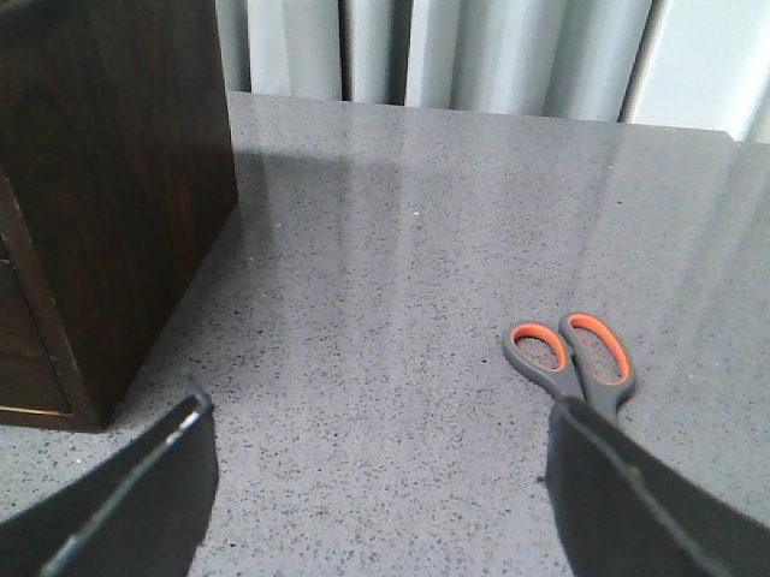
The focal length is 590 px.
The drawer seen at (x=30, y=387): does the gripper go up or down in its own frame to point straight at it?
In the gripper's frame, the vertical direction toward the drawer seen at (x=30, y=387) is down.

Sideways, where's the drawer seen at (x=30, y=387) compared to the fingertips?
Roughly 179 millimetres to the left for the drawer seen at (x=30, y=387).

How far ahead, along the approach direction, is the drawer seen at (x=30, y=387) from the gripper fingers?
165 millimetres from the fingertips.

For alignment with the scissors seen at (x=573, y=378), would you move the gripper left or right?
Confirmed: right.

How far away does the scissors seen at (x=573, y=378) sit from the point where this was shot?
356 millimetres from the camera.

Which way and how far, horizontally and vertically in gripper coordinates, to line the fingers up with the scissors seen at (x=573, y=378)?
The in-plane displacement from the gripper axis to the scissors seen at (x=573, y=378) amounts to 113 millimetres to the right and 111 millimetres down.

